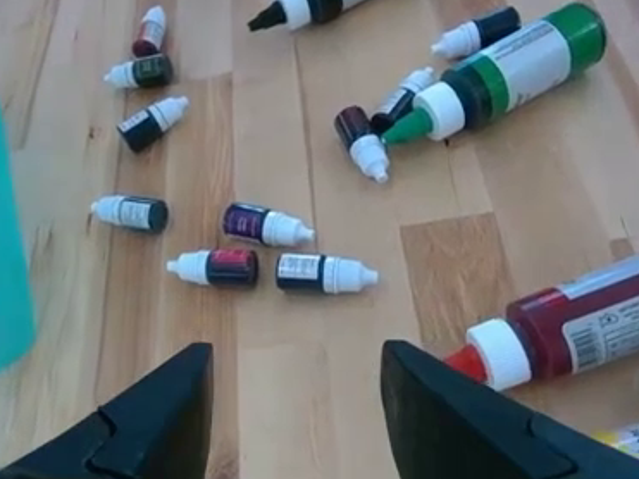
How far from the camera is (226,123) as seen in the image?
0.356m

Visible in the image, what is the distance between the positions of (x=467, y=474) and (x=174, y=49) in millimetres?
392

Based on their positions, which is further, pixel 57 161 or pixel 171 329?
pixel 57 161

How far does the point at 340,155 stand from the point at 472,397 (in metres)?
0.255

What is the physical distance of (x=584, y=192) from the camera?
290 millimetres

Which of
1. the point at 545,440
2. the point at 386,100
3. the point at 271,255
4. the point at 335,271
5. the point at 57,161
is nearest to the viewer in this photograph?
the point at 545,440

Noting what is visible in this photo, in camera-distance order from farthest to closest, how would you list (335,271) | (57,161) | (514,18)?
1. (57,161)
2. (514,18)
3. (335,271)

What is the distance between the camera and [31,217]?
0.343 m

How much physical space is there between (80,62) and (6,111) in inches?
2.66

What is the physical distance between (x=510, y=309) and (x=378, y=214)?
0.292ft

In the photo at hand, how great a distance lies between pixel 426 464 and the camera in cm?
8.6

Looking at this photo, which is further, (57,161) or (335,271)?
(57,161)

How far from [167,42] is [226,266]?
0.218m

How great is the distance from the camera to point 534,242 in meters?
0.280

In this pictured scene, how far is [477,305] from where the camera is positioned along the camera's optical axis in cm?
26.7

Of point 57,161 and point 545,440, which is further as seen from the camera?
point 57,161

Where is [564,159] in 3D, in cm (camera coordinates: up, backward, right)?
(4.0, -30.2, 12.2)

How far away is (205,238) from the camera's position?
311 millimetres

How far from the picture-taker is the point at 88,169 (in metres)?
0.356

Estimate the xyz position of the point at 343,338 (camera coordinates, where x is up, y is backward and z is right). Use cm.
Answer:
(-4.7, -26.8, 1.1)

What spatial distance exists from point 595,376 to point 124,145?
29.6 centimetres

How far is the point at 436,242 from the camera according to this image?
0.944 ft

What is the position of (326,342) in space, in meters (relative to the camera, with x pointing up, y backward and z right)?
(-0.049, -0.268, 0.003)
